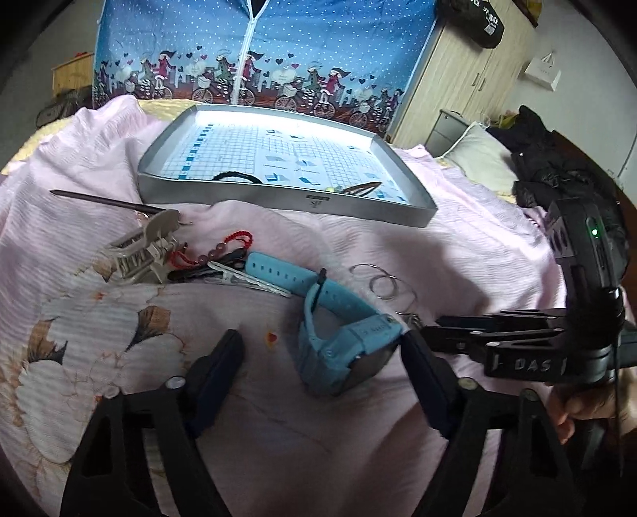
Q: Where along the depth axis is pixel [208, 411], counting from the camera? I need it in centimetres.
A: 6.5 cm
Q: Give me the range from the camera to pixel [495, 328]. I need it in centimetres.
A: 15.8 cm
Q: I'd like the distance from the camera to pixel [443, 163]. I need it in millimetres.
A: 735 mm
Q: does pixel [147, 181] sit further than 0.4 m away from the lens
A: no
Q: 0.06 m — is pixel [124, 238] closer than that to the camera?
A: no
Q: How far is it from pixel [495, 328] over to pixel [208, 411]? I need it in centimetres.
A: 20.3 cm
